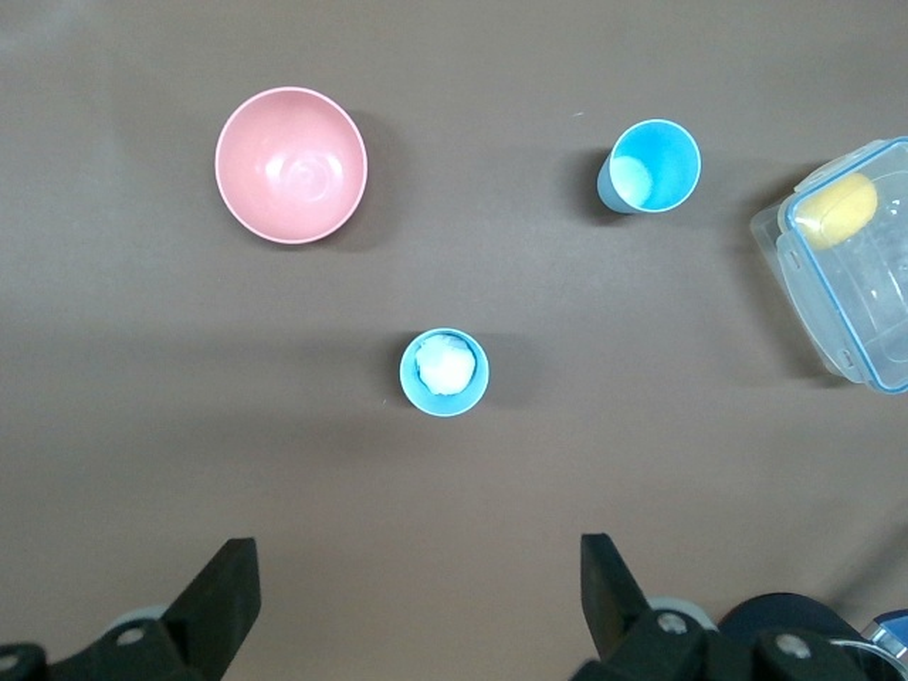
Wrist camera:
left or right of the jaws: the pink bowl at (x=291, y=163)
Left.

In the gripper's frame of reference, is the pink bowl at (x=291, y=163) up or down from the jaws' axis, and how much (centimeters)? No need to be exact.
19 centimeters up.

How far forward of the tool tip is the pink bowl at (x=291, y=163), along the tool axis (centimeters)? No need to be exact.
37 centimeters.

